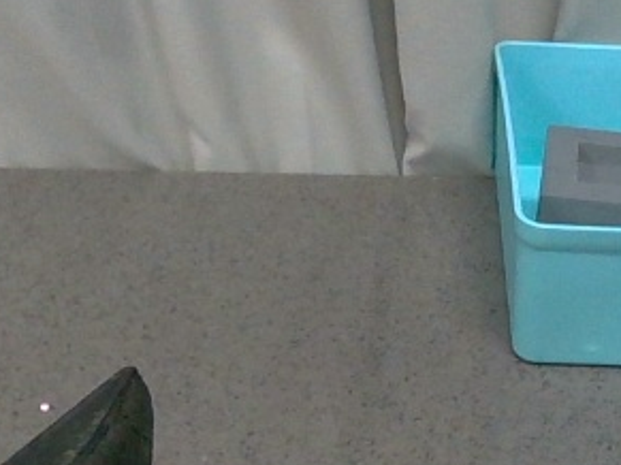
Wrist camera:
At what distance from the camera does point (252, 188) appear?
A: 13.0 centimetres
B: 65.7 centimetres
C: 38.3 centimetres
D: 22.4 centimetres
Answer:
B
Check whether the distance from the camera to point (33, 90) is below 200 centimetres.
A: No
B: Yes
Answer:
B
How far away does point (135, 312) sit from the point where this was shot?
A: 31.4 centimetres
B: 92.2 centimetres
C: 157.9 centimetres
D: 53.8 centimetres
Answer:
D
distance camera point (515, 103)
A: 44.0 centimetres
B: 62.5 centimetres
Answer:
B
